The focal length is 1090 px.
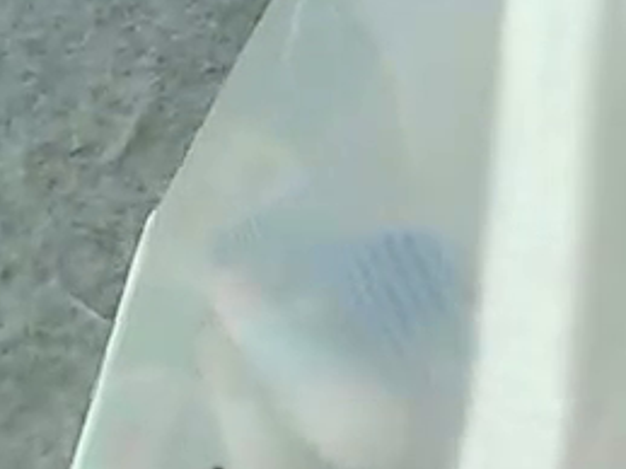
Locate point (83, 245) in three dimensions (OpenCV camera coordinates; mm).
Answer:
(-59, 3, 284)

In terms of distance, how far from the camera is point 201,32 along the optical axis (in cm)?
30.9

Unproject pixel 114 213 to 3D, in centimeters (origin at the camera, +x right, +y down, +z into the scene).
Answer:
(-5.2, -0.5, 28.6)

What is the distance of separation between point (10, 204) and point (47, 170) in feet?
0.044

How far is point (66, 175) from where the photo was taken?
0.978 ft

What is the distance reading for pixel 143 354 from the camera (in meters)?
0.254

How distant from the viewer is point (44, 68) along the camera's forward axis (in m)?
0.321

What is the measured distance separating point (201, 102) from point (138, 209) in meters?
0.034

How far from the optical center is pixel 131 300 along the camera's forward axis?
0.268m

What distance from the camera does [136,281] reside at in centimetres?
27.2

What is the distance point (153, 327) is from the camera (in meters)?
0.256

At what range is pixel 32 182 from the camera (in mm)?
301

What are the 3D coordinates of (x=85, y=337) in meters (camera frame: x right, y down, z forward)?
(-0.056, 0.026, 0.269)

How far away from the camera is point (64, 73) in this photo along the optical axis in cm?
31.8
